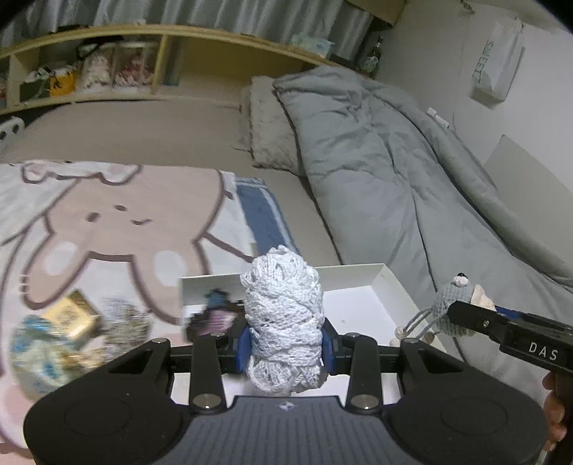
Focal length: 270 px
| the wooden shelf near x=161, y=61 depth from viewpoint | 26.5 in |
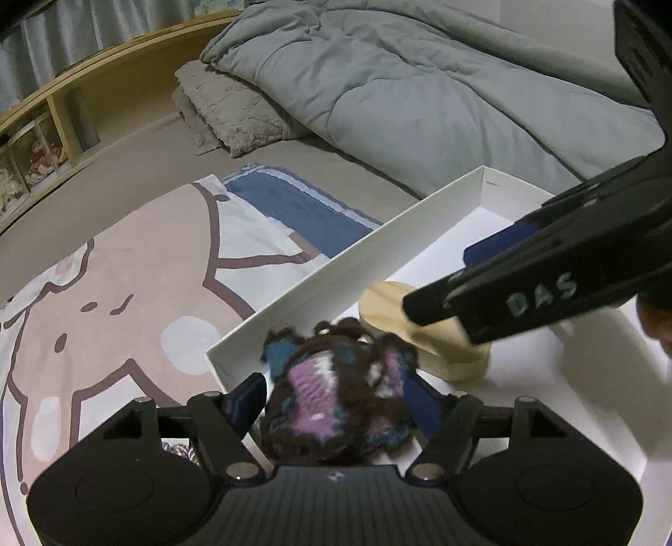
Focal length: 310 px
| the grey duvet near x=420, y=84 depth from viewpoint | 13.9 in |
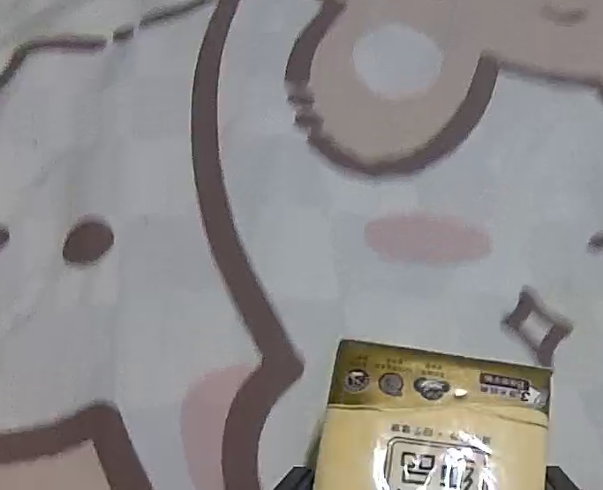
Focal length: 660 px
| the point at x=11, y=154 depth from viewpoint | 10.2 in |
